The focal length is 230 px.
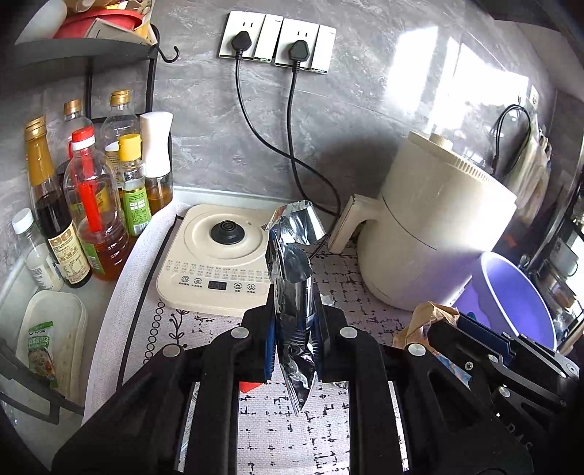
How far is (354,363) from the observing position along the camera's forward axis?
0.07m

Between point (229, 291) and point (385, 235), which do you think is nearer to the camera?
point (229, 291)

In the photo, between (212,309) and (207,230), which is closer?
(212,309)

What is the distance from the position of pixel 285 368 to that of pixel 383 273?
0.27 meters

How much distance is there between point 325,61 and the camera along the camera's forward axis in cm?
27.7

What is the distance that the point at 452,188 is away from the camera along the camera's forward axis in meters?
0.21

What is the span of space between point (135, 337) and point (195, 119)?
1.141 feet

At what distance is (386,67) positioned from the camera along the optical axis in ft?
0.95

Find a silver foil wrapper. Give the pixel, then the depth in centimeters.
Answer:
[292, 278], 8.8 centimeters

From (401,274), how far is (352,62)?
35.3 centimetres

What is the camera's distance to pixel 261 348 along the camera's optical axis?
74 mm

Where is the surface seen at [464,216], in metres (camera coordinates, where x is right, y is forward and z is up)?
(0.216, 0.218, 0.022)

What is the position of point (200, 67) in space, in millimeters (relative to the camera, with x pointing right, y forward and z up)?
(-148, 270, 272)

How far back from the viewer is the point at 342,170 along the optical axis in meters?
0.41

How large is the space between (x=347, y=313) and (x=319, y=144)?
28.9 cm

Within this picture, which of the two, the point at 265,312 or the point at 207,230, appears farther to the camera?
the point at 207,230

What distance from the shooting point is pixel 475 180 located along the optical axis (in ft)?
0.63

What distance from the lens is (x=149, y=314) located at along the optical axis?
9.41 inches
